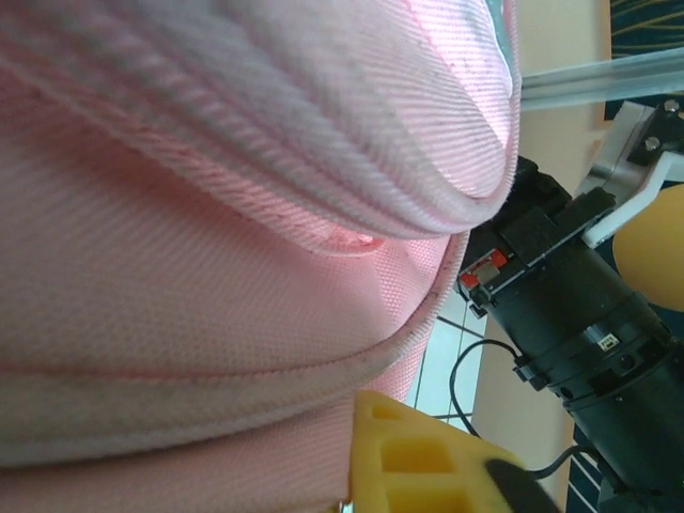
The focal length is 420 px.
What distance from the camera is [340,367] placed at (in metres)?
0.067

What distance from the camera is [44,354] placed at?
0.042 meters

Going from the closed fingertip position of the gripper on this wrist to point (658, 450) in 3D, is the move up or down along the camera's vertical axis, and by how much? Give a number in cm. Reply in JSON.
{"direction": "down", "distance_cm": 4.0}

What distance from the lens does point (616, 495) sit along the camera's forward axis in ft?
0.599

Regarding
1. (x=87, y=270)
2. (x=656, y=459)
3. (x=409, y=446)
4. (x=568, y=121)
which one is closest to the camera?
(x=87, y=270)

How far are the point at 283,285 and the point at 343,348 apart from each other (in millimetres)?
15

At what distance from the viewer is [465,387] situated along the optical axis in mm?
516

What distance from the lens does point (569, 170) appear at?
0.647 m

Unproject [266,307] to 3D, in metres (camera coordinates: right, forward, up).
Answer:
(-0.011, 0.062, -0.007)

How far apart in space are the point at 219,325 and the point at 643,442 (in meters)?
0.185

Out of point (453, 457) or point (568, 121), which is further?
point (568, 121)

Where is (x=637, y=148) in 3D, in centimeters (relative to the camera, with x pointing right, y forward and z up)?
(13.7, 19.3, 5.1)

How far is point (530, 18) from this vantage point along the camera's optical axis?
0.577 meters

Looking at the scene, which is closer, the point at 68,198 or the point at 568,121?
the point at 68,198

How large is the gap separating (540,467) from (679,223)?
375 mm

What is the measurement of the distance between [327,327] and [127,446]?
0.034 m

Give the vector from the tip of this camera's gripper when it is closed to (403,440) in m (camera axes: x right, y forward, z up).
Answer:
(0.009, -0.024, 0.004)

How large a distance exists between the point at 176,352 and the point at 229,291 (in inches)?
0.44

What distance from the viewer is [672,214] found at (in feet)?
1.859

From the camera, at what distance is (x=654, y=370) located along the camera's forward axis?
16.6 centimetres

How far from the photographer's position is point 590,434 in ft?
0.595

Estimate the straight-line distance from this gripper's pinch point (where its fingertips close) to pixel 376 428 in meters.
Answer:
0.024

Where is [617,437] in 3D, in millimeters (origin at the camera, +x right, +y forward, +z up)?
(113, 170, -73)

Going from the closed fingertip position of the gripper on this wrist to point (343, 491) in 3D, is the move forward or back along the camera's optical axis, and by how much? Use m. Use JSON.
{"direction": "back", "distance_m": 0.034}

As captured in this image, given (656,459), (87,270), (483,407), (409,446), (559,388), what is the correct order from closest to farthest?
(87,270) < (409,446) < (656,459) < (559,388) < (483,407)

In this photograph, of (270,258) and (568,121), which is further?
(568,121)

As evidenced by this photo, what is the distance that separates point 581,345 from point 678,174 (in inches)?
3.75
